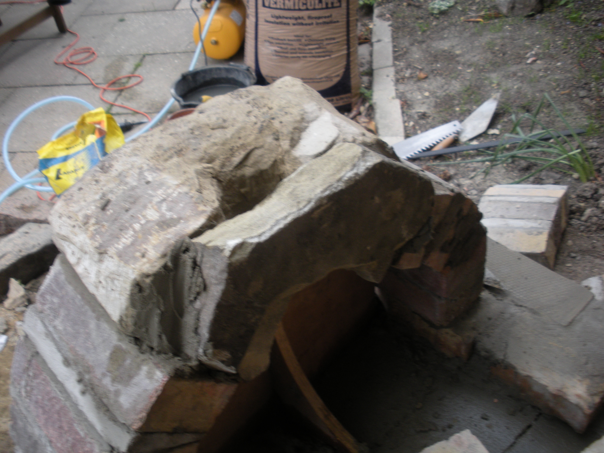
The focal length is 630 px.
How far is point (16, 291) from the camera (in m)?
1.634
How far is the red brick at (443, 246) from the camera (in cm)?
114.8
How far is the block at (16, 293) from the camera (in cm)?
166.2
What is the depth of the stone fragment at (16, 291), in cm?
166.2
